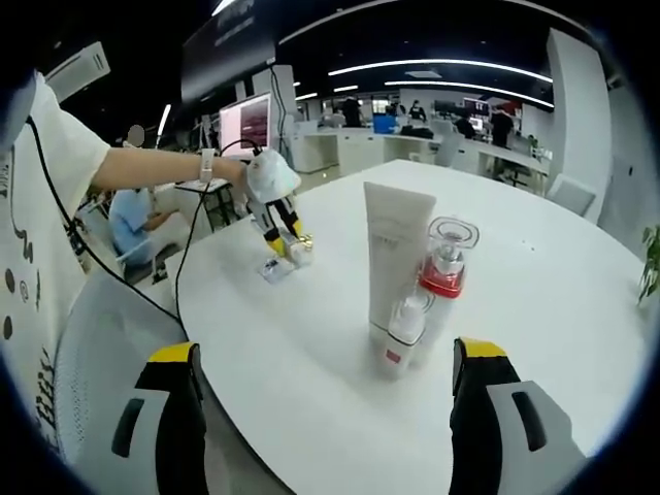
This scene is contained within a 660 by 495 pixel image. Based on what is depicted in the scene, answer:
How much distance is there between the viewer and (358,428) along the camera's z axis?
161 millimetres

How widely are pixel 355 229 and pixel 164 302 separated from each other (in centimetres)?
44.4

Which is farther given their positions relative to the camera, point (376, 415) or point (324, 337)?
point (324, 337)

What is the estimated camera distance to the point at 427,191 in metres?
0.656

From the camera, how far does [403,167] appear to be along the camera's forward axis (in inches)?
37.49

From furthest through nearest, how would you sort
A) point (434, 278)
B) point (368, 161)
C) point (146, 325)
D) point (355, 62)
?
1. point (355, 62)
2. point (368, 161)
3. point (146, 325)
4. point (434, 278)

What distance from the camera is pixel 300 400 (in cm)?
19.4

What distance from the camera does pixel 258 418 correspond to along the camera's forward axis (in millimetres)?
175

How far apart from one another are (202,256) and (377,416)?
48.4cm

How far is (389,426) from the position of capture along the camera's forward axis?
15.8 centimetres

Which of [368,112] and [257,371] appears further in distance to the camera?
[368,112]

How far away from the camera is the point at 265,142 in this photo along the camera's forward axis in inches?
25.13

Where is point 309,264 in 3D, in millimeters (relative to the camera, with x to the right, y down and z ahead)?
(-31, 30, 400)

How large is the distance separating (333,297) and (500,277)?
0.304 meters

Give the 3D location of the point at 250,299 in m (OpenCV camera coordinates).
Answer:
(-0.125, 0.084, 0.337)

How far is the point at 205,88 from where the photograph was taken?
55.4 centimetres

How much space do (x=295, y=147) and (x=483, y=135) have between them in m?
3.886
